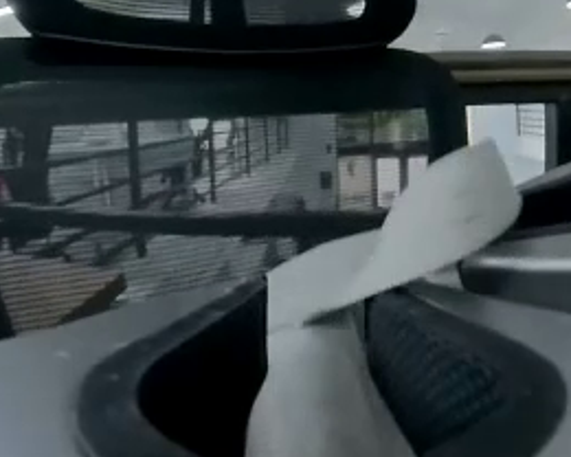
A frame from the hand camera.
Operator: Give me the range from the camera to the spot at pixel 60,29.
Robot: Depth: 7.3 inches.
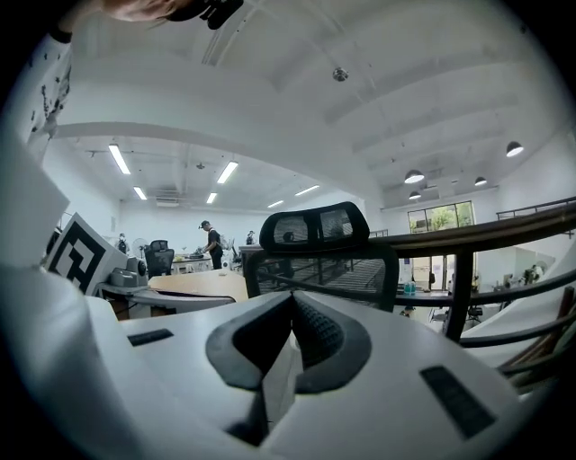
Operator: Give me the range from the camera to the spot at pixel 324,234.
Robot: Depth: 18.0 inches.
